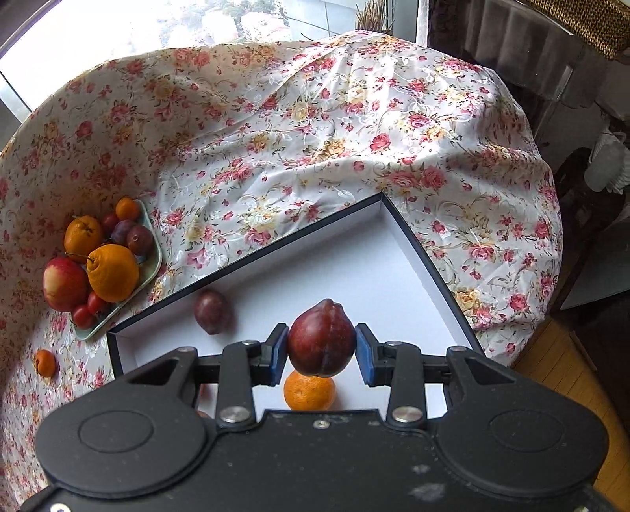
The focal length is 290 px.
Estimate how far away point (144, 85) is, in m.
0.29
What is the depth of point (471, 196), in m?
0.26
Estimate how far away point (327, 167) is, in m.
0.30
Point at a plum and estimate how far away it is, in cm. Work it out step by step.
Position in the image: (320, 339)
Endpoints: (290, 360), (352, 323)
Size in the image = √((352 - 290)² + (360 - 323)²) = 72 px
True size ≈ 3.0 cm
Depth = focal length × true size / size in the image = 290 × 3.0 / 72 = 12.1 cm
